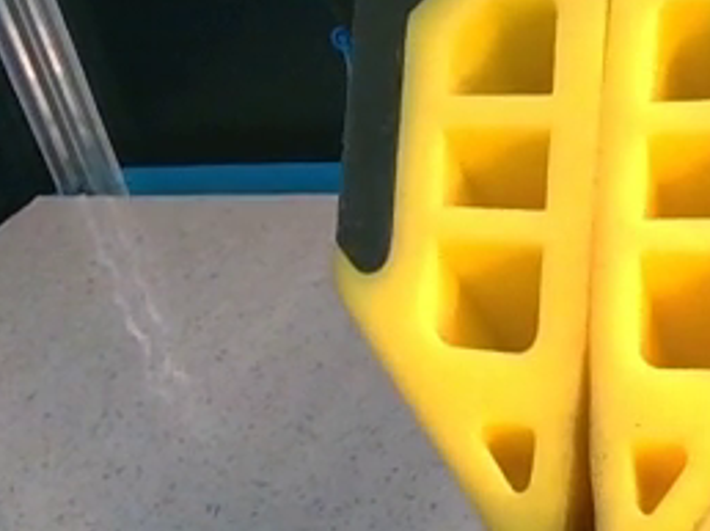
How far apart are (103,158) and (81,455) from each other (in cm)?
40.6

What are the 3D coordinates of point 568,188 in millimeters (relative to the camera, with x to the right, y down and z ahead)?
(19, -7, 95)

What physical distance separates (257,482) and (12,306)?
291 millimetres

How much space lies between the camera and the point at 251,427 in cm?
55.3

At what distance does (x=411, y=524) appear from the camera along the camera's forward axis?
46.1cm

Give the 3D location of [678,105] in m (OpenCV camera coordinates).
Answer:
(0.029, -0.014, 0.092)

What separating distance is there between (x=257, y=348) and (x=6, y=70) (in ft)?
1.264

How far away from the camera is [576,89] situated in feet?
0.316

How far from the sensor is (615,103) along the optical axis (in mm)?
95

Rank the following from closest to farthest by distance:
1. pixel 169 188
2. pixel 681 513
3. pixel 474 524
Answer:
pixel 681 513
pixel 474 524
pixel 169 188

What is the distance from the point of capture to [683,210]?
97 millimetres

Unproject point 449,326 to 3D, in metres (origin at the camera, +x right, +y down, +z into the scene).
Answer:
(0.009, 0.006, 0.101)

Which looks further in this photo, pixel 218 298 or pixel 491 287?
pixel 218 298

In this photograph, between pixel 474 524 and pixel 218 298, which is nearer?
pixel 474 524

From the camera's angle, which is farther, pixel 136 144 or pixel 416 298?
pixel 136 144

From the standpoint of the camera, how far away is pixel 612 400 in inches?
3.55

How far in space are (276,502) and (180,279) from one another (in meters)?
0.251

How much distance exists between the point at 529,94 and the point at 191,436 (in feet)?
1.551

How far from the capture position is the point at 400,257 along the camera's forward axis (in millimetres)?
101

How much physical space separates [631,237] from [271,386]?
49.8 centimetres

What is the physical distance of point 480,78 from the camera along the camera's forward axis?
4.15 inches

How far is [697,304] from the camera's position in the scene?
3.66 inches

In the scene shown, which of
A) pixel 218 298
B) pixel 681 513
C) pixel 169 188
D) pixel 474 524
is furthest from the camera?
pixel 169 188
